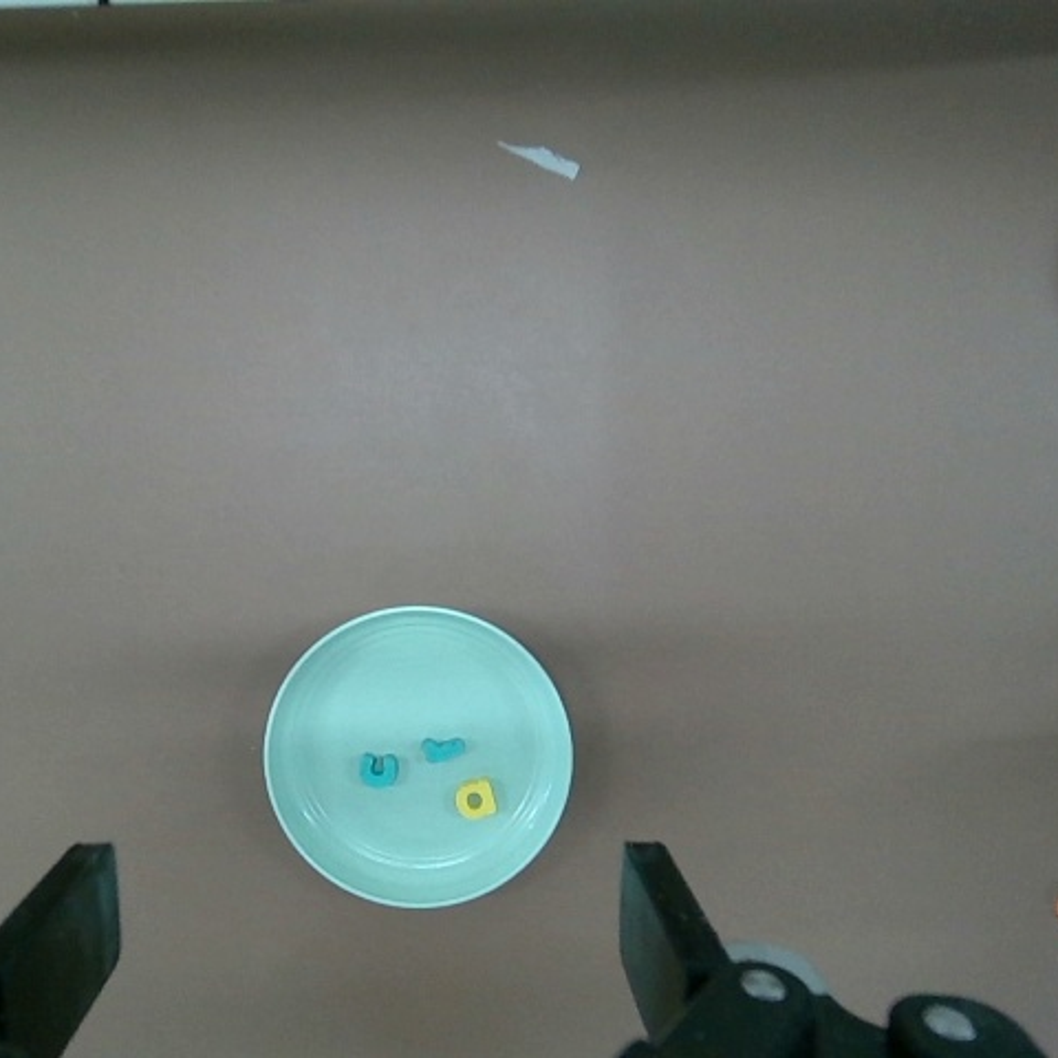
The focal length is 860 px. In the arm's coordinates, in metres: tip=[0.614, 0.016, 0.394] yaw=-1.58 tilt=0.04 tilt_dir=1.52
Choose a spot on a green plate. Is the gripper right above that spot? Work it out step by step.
Green plate: pixel (309, 682)
Where the gripper would land: (434, 579)
Error right in the picture ≈ -0.081 m
Error up in the picture ≈ -0.065 m
Picture right, in the arm's axes = (cos(yaw), sin(yaw)) = (cos(-1.58), sin(-1.58)) = (-0.009, -1.000)
Picture up, in the arm's axes = (-sin(yaw), cos(yaw)) = (1.000, -0.009)
Move = error right × picture right + error up × picture up = -0.081 × (-0.009, -1.000) + (-0.065) × (1.000, -0.009) = (-0.064, 0.082) m
Goal = tip + move = (0.614, 0.016) + (-0.064, 0.082) = (0.550, 0.098) m
Length of the move = √((-0.064)² + 0.082²) = 0.104 m
Lined up (within 0.02 m)? 0.104 ≥ 0.02, so no
